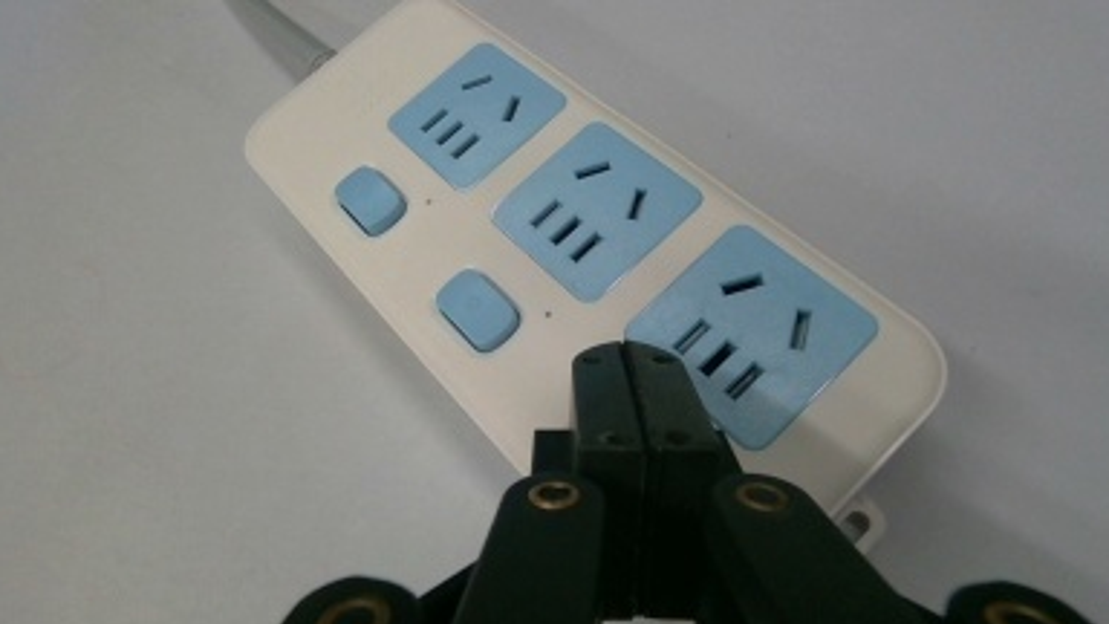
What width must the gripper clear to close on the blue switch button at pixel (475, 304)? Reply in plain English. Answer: 1.1 cm
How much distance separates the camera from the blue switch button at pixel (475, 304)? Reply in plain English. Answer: It's roughly 12.9 cm from the lens.
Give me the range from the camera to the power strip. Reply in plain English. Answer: The camera is 13.3 cm from the power strip.
